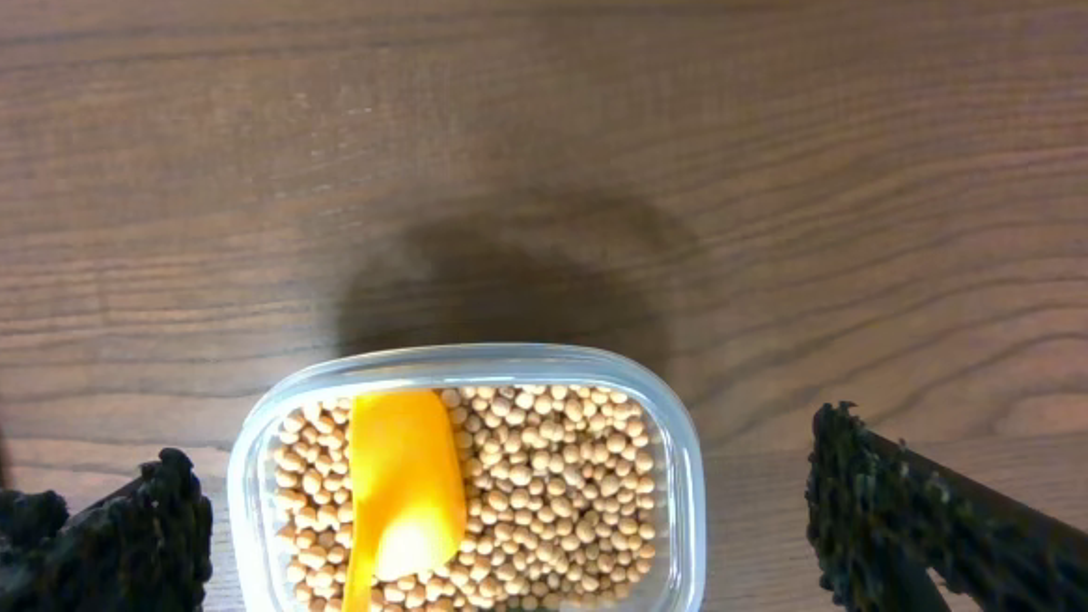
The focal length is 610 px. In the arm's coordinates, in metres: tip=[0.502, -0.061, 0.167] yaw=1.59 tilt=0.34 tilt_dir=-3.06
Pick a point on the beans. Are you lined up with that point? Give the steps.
Beans: pixel (547, 502)
Where the gripper would land: (494, 350)
Error right in the picture ≈ 0.020 m
Error up in the picture ≈ -0.061 m
Picture right, in the arm's axes = (cos(yaw), sin(yaw)) = (cos(1.59), sin(1.59)) = (-0.019, 1.000)
Picture up, in the arm's axes = (-sin(yaw), cos(yaw)) = (-1.000, -0.019)
Move = error right · picture right + error up · picture up = 0.020 · (-0.019, 1.000) + (-0.061) · (-1.000, -0.019) = (0.061, 0.021) m
Target = tip + move = (0.502, -0.061) + (0.061, 0.021) = (0.563, -0.040) m
Length of the move = √(0.061² + 0.021²) = 0.065 m
Lined up (within 0.02 m)? 0.065 ≥ 0.02, so no
